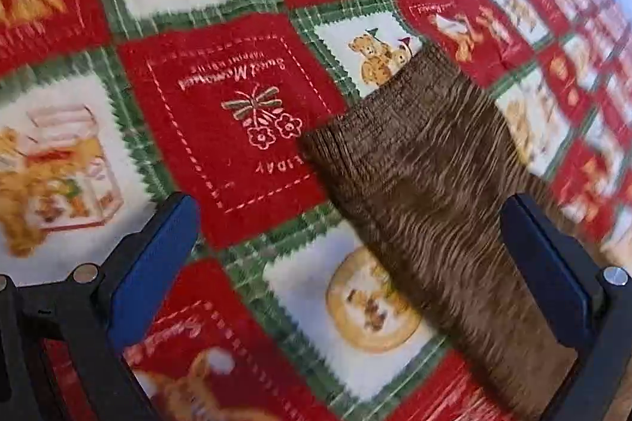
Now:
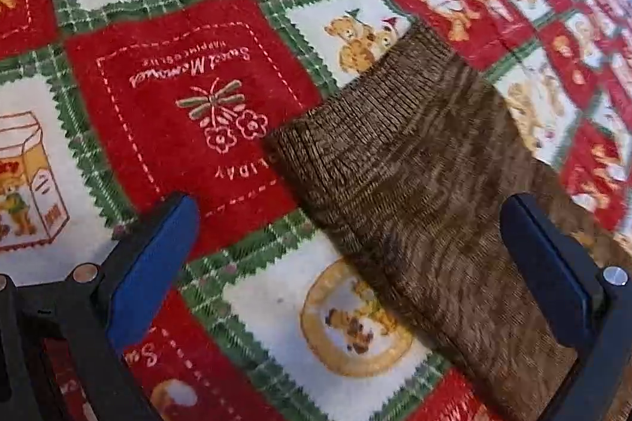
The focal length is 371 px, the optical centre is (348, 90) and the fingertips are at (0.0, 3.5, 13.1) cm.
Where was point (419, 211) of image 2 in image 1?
[428, 208]
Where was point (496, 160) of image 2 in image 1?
[495, 168]
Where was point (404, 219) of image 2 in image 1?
[416, 214]
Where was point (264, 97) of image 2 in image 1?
[298, 103]
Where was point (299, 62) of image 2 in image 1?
[327, 74]
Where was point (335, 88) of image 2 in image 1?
[358, 98]
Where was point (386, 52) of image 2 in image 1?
[401, 69]
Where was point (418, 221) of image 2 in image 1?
[427, 217]
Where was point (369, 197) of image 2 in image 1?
[389, 192]
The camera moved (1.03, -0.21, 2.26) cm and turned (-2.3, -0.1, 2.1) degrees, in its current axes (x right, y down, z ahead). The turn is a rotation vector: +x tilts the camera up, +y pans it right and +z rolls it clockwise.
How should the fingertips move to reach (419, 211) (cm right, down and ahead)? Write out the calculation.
Match in image 1: (428, 208)
Lens distortion: small
With the camera's turn undone = (428, 208) rotated by (2.3, 0.1, -2.1) degrees = (432, 189)
Shift in y = 189 - 211 = -22 px
Pixels from centre = 189 - 90 = 99 px
Depth = (focal length * move down - pixels from centre * move ahead) / shift = (371 * (-0.21) - 99 * 2.26) / (-22) = (-77.91 - 223.74) / (-22) = -301.65 / (-22) = 13.7 cm
Right of the camera ≈ 2.8 cm
Down from the camera ≈ 4.7 cm
From the fingertips = (right, down, depth) - fingertips = (2.8, 4.7, 13.7) - (0.0, 3.5, 13.1) = (2.8, 1.2, 0.6) cm
If I closed now, would that point be between the fingertips? maybe
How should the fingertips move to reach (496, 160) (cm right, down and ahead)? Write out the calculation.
Match in image 1: (495, 168)
Lens distortion: too large to triangulate
Depth ≈ 19.1 cm
Right of the camera ≈ 8.2 cm
Down from the camera ≈ 3.8 cm
From the fingertips = (right, down, depth) - fingertips = (8.2, 3.8, 19.1) - (0.0, 3.5, 13.1) = (8.2, 0.3, 6.0) cm
If I closed now, would that point be between the fingertips? no
